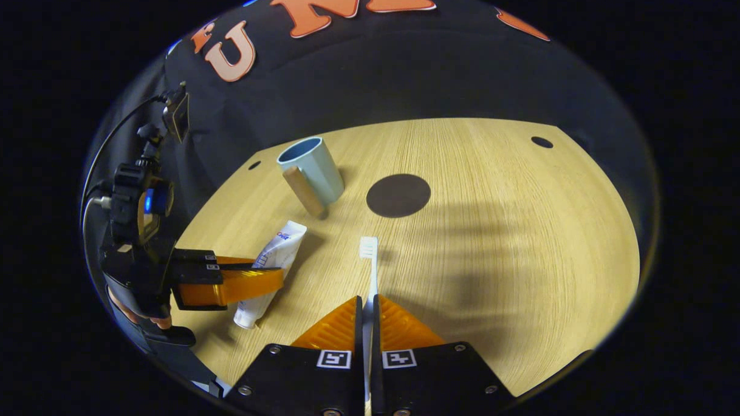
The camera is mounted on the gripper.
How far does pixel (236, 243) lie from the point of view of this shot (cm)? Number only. 30.4
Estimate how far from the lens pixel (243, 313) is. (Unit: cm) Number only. 15.8
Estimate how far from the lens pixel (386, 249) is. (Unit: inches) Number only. 8.3
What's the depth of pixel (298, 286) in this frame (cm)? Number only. 20.5
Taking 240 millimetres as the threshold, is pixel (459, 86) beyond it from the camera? Yes.
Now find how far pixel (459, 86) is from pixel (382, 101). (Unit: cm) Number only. 19.4
